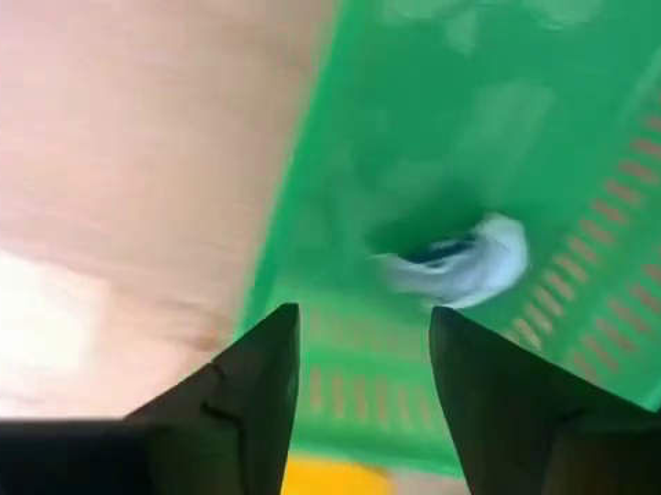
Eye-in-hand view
**Question:** How far is the point at 317,87 from me, looking through this camera? Reply in plain English.
**Answer:** Roughly 4.5 inches from the viewpoint.

**Question:** which of the point at 95,114 and the point at 218,257 does the camera see from farther away
Reply in plain English.
**Answer:** the point at 218,257

**Question:** Please determine whether the point at 69,268 is closer to the camera than the point at 618,68. True or false?
**Answer:** False

**Question:** depth from camera for the point at 570,162
Reply in plain English.
**Answer:** The point at 570,162 sits about 5.1 inches away.

**Question:** For this image, determine the depth of the point at 541,128. Reply in plain English.
**Answer:** About 4.8 inches.

**Question:** From the point at 95,114, how far is the point at 618,68? Reply in plain English.
**Answer:** It comes to 5.4 inches.

**Question:** need distance the point at 317,87 to the point at 541,128
Reply in plain English.
**Answer:** approx 2.5 inches

